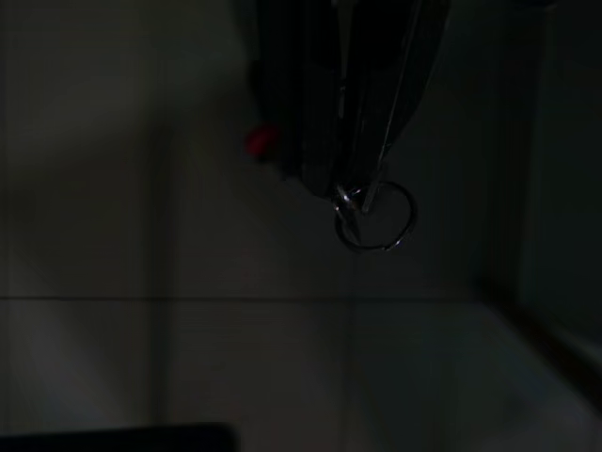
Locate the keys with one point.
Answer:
(372,213)

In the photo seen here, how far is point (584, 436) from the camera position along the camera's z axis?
0.852 metres

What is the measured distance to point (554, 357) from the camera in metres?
0.512

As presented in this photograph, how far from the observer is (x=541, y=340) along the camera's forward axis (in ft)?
1.781

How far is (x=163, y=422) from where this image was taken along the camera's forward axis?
0.683 m
